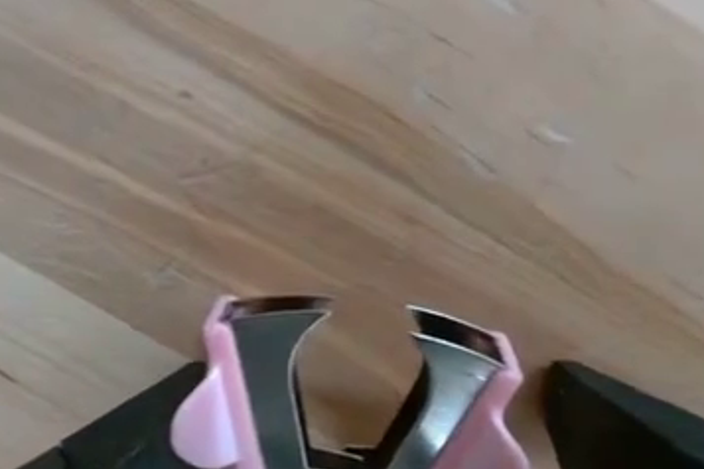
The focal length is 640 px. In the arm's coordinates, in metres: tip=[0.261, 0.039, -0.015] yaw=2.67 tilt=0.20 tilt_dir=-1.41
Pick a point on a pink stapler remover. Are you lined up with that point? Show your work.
Pink stapler remover: at (357, 462)
Spot straight below the gripper: (392, 384)
Gap right in the image ≈ -0.005 m
Gap up in the image ≈ -0.007 m
Image right, in the arm's axes = (cos(yaw), sin(yaw)) = (cos(2.67), sin(2.67)) = (-0.891, 0.454)
Image up, in the arm's axes = (-sin(yaw), cos(yaw)) = (-0.454, -0.891)
Move = gap right × image right + gap up × image up = -0.005 × (-0.891, 0.454) + (-0.007) × (-0.454, -0.891) = (0.008, 0.004) m
Goal = tip + move = (0.261, 0.039) + (0.008, 0.004) = (0.269, 0.043) m
Length of the move = √(0.008² + 0.004²) = 0.009 m
Lined up (within 0.02 m)? 0.009 < 0.02, so yes
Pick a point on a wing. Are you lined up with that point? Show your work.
Wing: at (198, 422)
Spot straight below the gripper: (392, 384)
Gap right in the image ≈ -0.026 m
Gap up in the image ≈ 0.001 m
Image right, in the arm's axes = (cos(yaw), sin(yaw)) = (cos(2.67), sin(2.67)) = (-0.891, 0.454)
Image up, in the arm's axes = (-sin(yaw), cos(yaw)) = (-0.454, -0.891)
Move = gap right × image right + gap up × image up = -0.026 × (-0.891, 0.454) + 0.001 × (-0.454, -0.891) = (0.023, -0.013) m
Goal = tip + move = (0.261, 0.039) + (0.023, -0.013) = (0.284, 0.026) m
Length of the move = √(0.023² + (-0.013)²) = 0.026 m
Lined up (within 0.02 m)? 0.026 ≥ 0.02, so no
